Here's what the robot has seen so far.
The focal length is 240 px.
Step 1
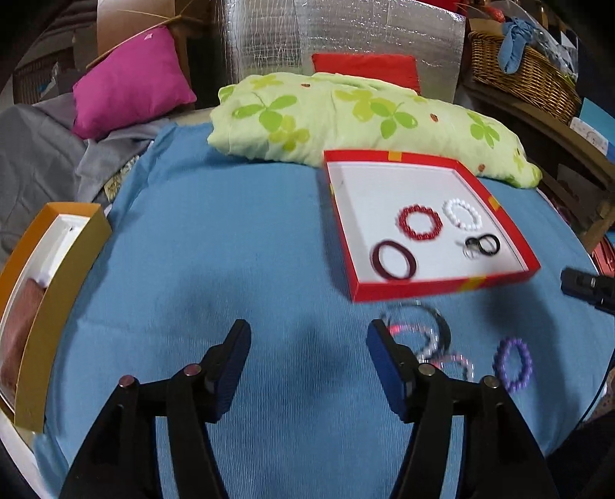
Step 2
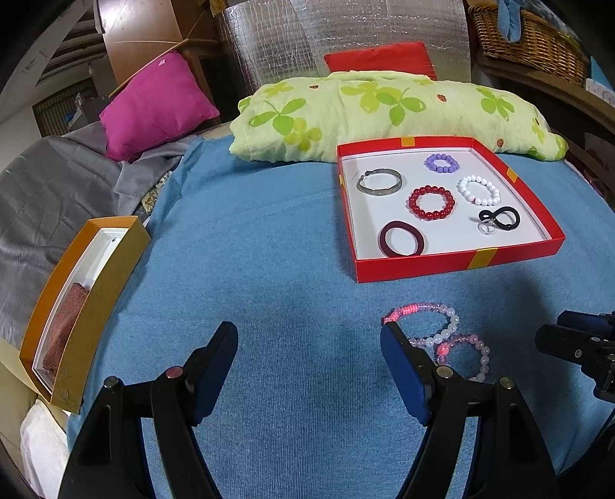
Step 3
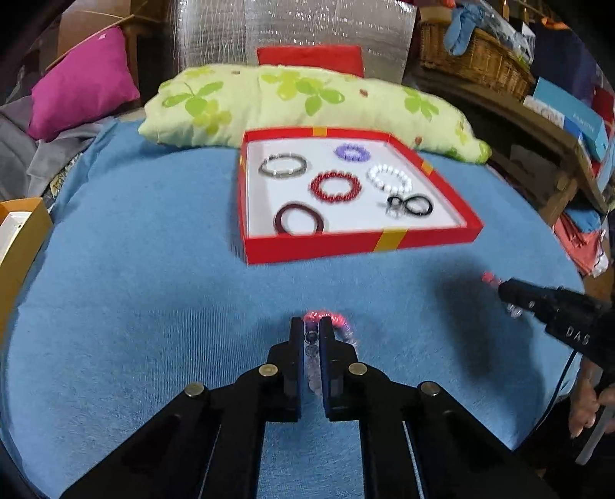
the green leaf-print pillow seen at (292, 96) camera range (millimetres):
331
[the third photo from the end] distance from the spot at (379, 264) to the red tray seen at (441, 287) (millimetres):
68
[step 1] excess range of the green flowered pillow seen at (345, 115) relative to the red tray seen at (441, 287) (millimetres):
147
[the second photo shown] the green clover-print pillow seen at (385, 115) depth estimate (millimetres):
336
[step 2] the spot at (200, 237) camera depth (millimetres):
329
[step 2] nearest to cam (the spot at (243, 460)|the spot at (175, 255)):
spot at (243, 460)
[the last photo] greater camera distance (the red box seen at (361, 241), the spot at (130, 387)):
red box seen at (361, 241)
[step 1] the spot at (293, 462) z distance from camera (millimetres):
125
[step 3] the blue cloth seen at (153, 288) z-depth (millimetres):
167
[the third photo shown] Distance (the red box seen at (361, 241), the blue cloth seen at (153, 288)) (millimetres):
181
